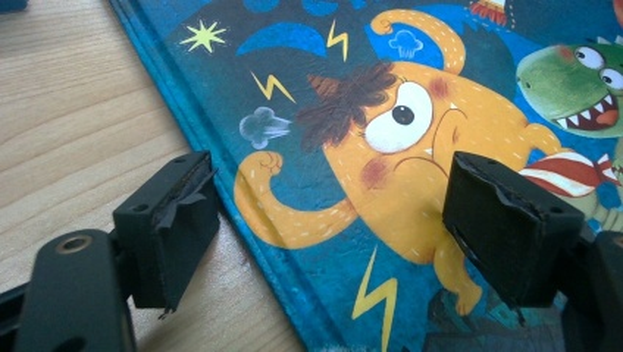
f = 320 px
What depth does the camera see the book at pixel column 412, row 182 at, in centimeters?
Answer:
about 10.2 centimeters
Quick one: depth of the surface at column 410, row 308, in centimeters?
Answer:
about 8.6 centimeters
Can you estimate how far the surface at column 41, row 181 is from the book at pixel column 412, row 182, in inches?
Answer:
about 4.5 inches
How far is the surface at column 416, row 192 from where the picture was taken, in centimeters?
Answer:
about 10.0 centimeters
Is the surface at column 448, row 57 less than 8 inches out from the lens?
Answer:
yes
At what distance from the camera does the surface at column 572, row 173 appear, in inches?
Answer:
about 4.6 inches
